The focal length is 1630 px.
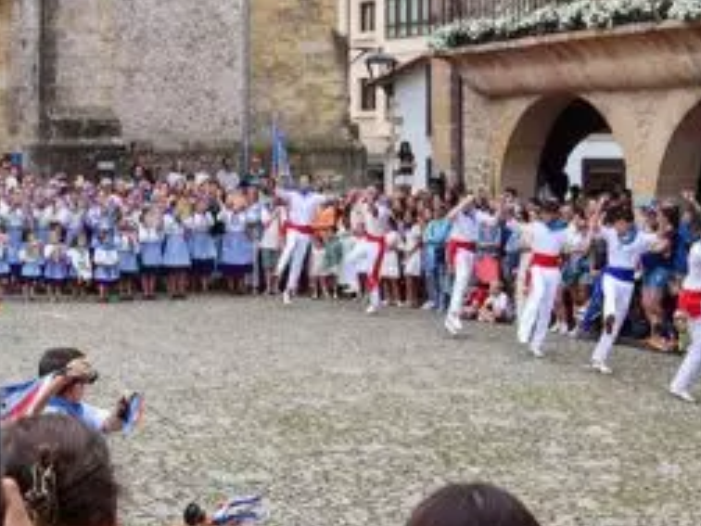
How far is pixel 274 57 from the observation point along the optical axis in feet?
118

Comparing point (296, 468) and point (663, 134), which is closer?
point (296, 468)

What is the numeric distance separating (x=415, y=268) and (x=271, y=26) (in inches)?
475

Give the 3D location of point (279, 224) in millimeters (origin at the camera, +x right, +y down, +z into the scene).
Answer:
(-1220, -668, 28036)

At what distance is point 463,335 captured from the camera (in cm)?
2148

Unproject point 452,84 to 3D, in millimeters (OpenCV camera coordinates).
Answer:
(1710, -3019, 27909)

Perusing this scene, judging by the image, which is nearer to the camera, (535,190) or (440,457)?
(440,457)

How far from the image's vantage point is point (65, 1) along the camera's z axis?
32.6m

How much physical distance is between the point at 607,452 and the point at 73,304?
14402 millimetres

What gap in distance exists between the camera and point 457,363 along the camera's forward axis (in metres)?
18.4

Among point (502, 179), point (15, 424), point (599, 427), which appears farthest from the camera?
point (502, 179)

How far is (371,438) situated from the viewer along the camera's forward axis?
13.3 metres

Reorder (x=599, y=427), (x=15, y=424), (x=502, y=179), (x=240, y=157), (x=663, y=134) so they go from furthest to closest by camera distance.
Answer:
1. (x=240, y=157)
2. (x=502, y=179)
3. (x=663, y=134)
4. (x=599, y=427)
5. (x=15, y=424)

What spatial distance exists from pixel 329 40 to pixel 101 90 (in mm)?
5885

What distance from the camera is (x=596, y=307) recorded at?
2184cm

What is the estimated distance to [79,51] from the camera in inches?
1287

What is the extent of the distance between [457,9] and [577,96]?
3221 mm

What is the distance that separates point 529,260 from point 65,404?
44.0ft

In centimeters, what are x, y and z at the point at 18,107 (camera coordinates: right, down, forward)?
(-680, -319, 3306)

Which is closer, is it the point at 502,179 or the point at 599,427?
the point at 599,427

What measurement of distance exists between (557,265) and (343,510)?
9222mm

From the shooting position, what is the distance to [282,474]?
1176 centimetres

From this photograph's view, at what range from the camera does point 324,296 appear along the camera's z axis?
27781 millimetres
